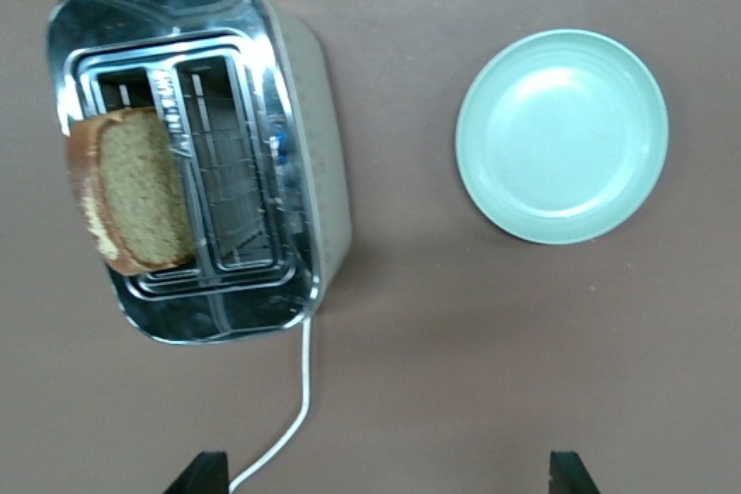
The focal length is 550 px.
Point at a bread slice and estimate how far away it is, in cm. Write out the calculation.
Position in the image: (127, 181)
Opposite edges: (106, 114), (150, 270)
Span in pixels = sqrt((150 - 106)**2 + (270 - 114)**2) = 162 px
True span ~ 9.9 cm
Distance = focal length * true span / span in pixels = 550 * 9.9 / 162 = 33.6 cm
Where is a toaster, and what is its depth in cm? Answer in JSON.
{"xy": [188, 44], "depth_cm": 34.1}
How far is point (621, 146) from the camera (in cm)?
53.1
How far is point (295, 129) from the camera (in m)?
0.36
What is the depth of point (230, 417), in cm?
61.3
